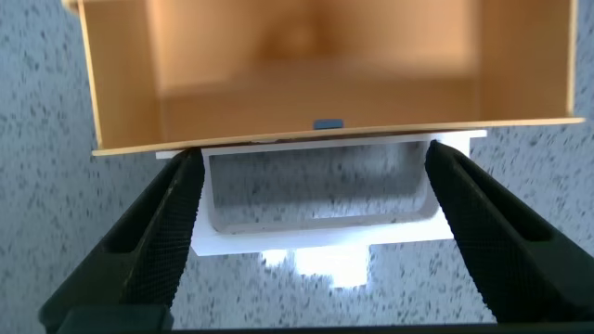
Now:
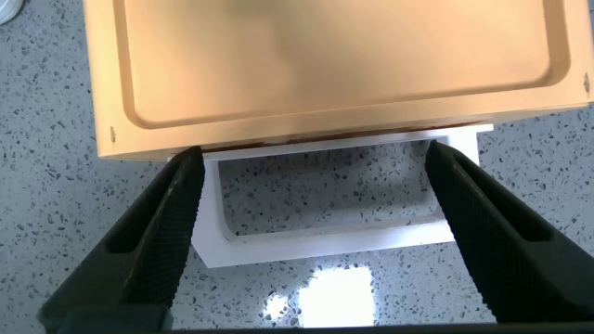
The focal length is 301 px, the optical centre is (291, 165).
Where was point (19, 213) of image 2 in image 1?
[0, 104]
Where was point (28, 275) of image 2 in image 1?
[16, 166]
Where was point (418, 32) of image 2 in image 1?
out of view
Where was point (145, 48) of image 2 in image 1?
out of view
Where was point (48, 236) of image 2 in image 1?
[32, 128]
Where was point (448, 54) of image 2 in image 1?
out of view
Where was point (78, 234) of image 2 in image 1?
[62, 127]
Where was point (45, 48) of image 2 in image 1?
out of view
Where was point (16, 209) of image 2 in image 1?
out of view
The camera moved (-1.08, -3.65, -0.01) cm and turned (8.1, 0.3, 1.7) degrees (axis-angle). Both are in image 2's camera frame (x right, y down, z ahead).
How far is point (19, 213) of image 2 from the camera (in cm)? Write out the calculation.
In image 1: (0, 104)
Lens distortion: small
Corrected for the turn = (0, 104) rotated by (-8.1, -0.3, -1.7) degrees = (1, 156)
Shift in y = 156 - 213 = -57 px
Pixels from centre = 156 - 165 = -9 px
Depth = (focal length × move down - pixels from centre × move ahead) / shift = (301 × (-3.65) - (-9) × (-0.01)) / (-57) = (-1098.65 - 0.09) / (-57) = -1098.74 / (-57) = 19.3 cm
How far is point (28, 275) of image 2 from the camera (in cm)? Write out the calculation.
In image 1: (16, 166)
Lens distortion: small
Corrected for the turn = (16, 166) rotated by (-8.1, -0.3, -1.7) degrees = (10, 217)
Shift in y = 217 - 275 = -58 px
Pixels from centre = 217 - 165 = 52 px
Depth = (focal length × move down - pixels from centre × move ahead) / shift = (301 × (-3.65) - 52 × (-0.01)) / (-58) = (-1098.65 - (-0.52)) / (-58) = -1098.13 / (-58) = 18.9 cm
